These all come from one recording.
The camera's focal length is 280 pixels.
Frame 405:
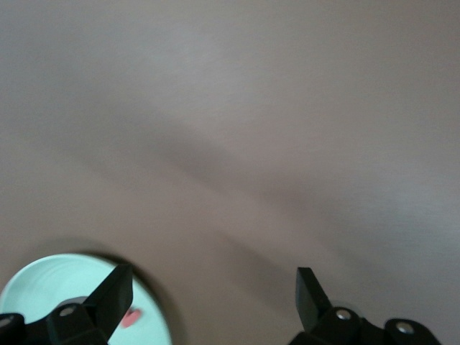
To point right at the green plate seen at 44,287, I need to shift 20.5 cm to the left and 7.9 cm down.
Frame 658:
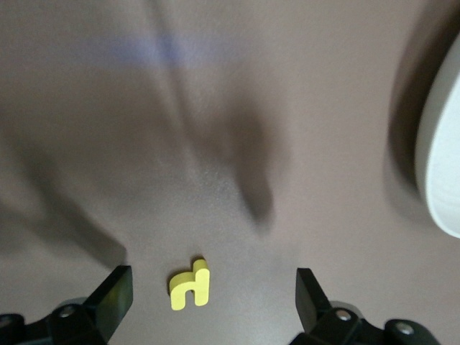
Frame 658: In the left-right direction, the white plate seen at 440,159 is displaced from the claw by 13.9 cm to the right.
